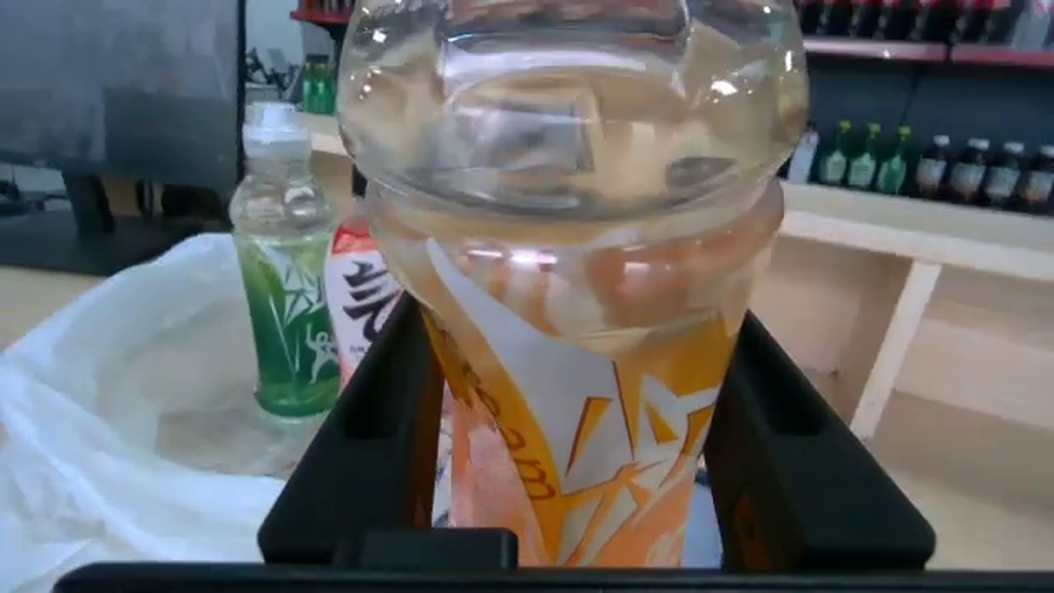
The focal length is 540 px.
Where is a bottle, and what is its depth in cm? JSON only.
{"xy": [284, 216], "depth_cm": 34.2}
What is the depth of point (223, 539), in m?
0.29
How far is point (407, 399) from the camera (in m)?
0.09
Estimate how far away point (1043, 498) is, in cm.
40.6
